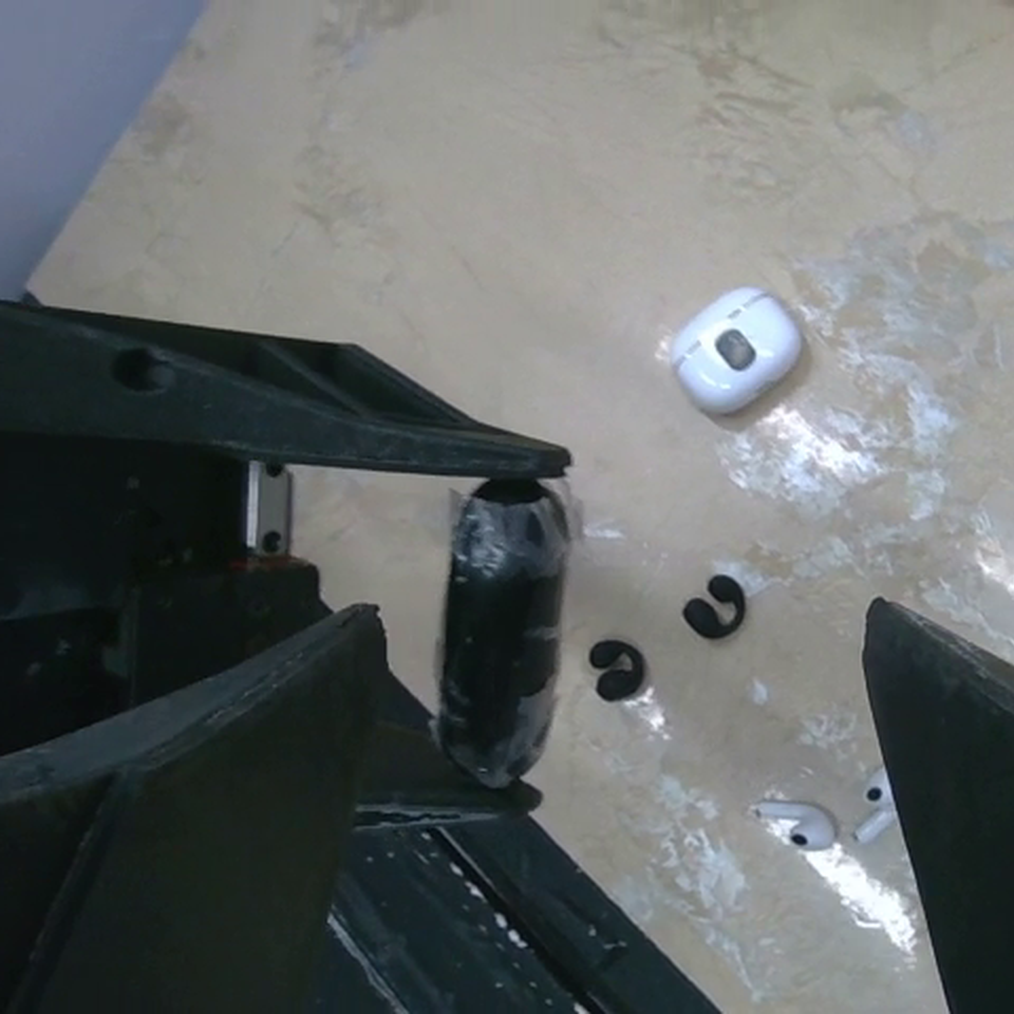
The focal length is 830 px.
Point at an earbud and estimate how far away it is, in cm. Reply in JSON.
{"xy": [620, 681], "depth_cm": 35.6}
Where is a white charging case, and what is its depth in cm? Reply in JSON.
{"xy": [742, 343], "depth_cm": 34.7}
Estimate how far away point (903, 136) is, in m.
0.363
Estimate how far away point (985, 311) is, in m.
0.336
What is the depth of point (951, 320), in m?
0.341
